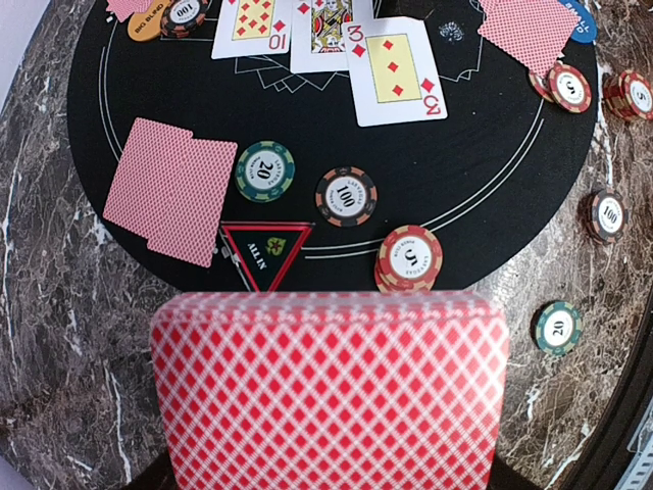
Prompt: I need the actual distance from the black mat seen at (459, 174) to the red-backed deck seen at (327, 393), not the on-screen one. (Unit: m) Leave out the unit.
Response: 0.204

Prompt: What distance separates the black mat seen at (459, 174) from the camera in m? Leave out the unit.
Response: 0.219

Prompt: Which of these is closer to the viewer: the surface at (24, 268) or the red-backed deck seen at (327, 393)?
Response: red-backed deck seen at (327, 393)

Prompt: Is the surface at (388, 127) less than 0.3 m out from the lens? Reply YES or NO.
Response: YES

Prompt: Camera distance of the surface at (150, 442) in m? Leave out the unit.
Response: 0.257

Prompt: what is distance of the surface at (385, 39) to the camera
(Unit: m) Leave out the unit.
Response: 0.223

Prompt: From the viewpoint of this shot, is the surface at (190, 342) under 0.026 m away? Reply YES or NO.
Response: NO

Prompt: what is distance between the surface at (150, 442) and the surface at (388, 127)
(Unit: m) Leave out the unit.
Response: 0.327

